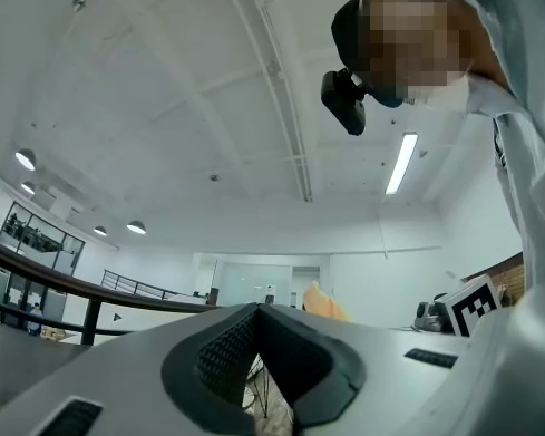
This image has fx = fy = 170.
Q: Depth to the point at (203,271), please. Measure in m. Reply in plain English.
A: From where the picture was taken, the point at (203,271) is about 5.207 meters away.
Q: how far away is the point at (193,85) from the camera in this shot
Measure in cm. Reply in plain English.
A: The point at (193,85) appears at a camera distance of 182.9 centimeters.
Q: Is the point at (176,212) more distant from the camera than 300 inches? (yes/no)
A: No.
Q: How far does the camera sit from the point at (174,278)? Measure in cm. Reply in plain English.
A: The point at (174,278) sits 412.4 centimeters from the camera.
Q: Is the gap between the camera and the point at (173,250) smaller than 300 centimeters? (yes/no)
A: No.
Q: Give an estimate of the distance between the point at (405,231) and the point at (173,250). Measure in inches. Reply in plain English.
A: The 3D distance between the point at (405,231) and the point at (173,250) comes to 230.2 inches.
